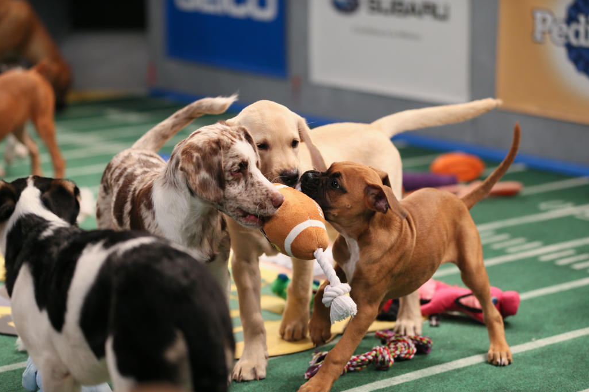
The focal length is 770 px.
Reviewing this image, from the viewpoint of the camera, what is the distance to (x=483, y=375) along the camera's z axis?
4.31 meters

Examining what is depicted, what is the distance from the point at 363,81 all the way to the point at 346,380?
770 cm

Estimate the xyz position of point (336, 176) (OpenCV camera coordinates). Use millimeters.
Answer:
(212, -97, 3869)

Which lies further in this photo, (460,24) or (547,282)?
(460,24)

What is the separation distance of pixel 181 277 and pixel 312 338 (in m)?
1.83

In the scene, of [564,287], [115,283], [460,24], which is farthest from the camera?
[460,24]

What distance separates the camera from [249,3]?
506 inches

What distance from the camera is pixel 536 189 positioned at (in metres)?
8.50

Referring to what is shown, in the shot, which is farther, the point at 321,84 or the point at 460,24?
the point at 321,84

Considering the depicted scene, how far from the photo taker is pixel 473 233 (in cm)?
439

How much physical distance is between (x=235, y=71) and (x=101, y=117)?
96.1 inches

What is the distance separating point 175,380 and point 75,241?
2.66 feet

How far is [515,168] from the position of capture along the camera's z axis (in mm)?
9454

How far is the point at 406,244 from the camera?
13.3 feet

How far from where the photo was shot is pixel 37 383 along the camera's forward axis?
3.98m

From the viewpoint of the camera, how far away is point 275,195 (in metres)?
3.55

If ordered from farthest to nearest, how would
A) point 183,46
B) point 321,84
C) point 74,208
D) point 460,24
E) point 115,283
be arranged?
point 183,46
point 321,84
point 460,24
point 74,208
point 115,283

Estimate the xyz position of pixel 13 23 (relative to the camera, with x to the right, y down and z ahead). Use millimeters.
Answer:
(-5116, -3146, 14014)

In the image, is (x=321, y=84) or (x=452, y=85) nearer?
(x=452, y=85)

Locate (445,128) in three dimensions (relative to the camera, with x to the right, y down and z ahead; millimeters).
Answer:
(2068, -927, 10532)

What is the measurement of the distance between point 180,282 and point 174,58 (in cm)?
1253

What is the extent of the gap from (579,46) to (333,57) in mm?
4046

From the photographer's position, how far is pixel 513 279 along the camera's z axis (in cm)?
586
